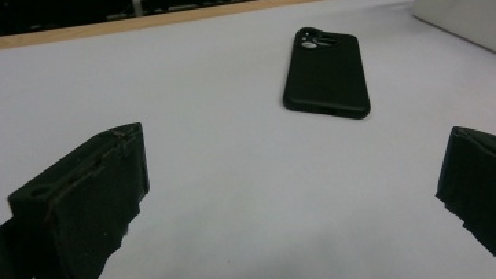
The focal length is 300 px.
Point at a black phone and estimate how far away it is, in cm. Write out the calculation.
Location: (327, 74)
Edge pixels: (289, 67), (364, 77)
Size in the image = √((364 - 289)² + (77 - 67)²) = 76 px
Real size ≈ 7.5 cm
Distance from the camera = focal length × real size / size in the image = 300 × 7.5 / 76 = 29.6 cm
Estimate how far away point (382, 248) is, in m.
0.170
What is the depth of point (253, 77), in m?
0.304
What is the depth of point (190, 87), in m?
0.285
